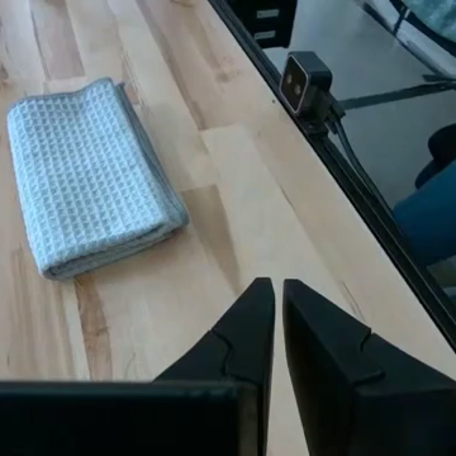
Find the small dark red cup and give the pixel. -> I can't spot any small dark red cup.
In this image, is the towel at [90, 171] narrower than 6 cm? Yes or no? -> no
